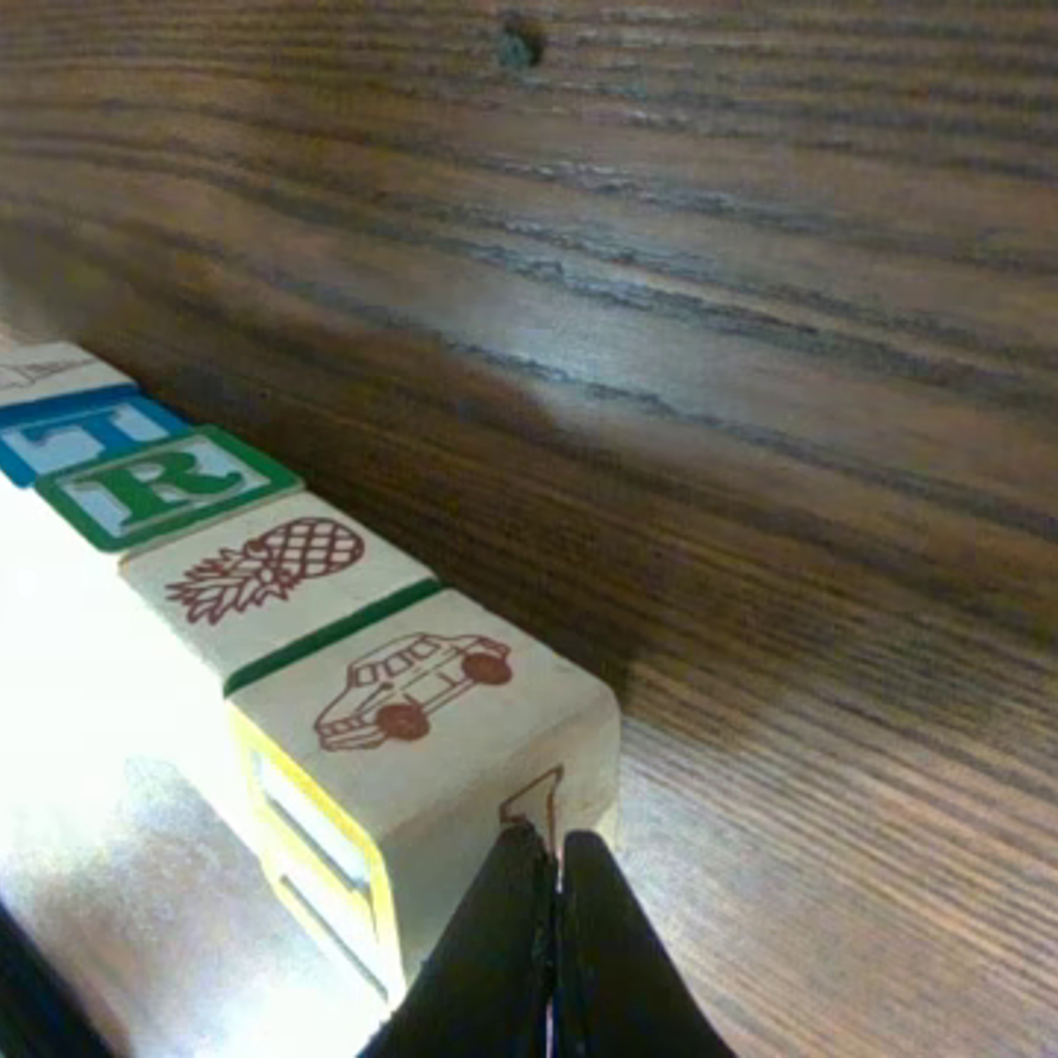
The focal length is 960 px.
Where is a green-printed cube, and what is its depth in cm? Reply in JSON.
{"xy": [145, 495], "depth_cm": 13.4}
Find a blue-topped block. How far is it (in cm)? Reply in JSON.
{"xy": [39, 439], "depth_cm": 14.8}
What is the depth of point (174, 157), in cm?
14.9
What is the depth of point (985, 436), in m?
0.081
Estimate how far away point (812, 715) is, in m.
0.102
